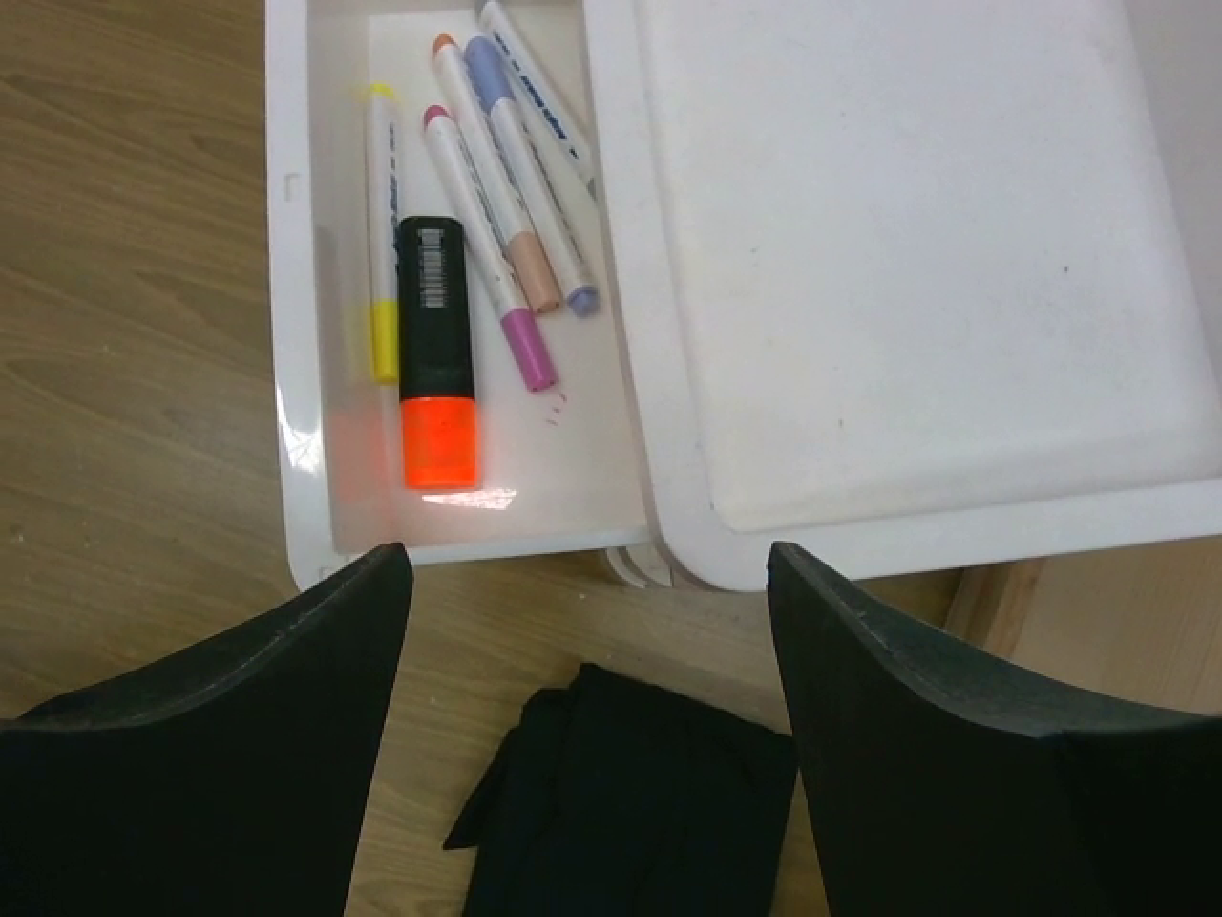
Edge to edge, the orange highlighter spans 2.6 centimetres.
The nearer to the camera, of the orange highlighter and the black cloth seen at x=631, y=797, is the orange highlighter.
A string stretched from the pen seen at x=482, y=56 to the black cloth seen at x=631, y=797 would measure 34.2 centimetres.
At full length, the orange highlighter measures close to 10.6 centimetres.
